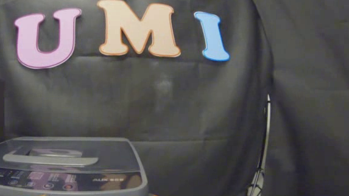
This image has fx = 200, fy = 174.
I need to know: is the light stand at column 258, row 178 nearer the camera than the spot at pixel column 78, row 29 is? No.
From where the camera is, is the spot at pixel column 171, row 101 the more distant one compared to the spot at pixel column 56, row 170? Yes.
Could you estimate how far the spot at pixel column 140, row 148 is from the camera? 729 mm.
